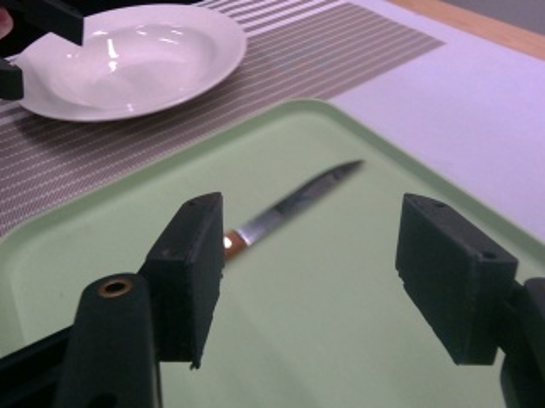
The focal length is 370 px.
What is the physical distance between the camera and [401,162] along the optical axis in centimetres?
26.0

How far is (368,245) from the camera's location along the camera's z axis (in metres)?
0.222

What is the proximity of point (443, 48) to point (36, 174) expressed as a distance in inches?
15.63

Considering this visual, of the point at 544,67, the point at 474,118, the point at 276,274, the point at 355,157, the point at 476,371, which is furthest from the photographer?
the point at 544,67

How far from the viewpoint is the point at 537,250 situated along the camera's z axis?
20.5cm

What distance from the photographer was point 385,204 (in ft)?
0.792

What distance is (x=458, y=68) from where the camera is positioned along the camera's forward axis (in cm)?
35.2

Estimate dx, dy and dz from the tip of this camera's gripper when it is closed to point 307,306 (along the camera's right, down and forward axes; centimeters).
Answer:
(0.8, 4.9, 8.8)

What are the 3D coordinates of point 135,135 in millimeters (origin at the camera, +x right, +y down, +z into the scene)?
(-115, -58, 312)

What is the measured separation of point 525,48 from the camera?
15.40 inches

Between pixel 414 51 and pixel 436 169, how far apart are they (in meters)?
0.175

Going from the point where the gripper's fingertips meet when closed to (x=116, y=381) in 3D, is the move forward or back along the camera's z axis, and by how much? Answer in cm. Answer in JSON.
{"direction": "back", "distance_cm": 6.4}

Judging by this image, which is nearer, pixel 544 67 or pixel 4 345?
pixel 4 345

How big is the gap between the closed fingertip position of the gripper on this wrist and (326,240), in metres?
0.118

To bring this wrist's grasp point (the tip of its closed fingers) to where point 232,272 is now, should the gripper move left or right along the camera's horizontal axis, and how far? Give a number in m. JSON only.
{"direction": "left", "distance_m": 0.034}

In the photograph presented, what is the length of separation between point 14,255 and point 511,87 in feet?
1.350

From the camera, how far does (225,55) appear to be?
0.334 metres

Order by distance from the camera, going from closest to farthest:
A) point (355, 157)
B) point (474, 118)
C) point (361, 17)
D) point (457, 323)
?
1. point (457, 323)
2. point (355, 157)
3. point (474, 118)
4. point (361, 17)

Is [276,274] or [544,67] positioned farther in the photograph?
[544,67]

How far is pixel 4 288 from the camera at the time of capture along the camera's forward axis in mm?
216

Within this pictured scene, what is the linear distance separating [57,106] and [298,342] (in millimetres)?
265

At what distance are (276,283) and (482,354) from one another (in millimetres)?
143

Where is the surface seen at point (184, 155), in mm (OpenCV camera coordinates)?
(-65, -36, 276)

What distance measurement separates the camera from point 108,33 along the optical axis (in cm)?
38.8

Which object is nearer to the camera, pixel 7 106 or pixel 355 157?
pixel 355 157

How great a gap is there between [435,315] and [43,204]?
0.273 m

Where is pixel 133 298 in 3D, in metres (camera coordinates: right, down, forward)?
(-0.024, 0.016, 0.064)
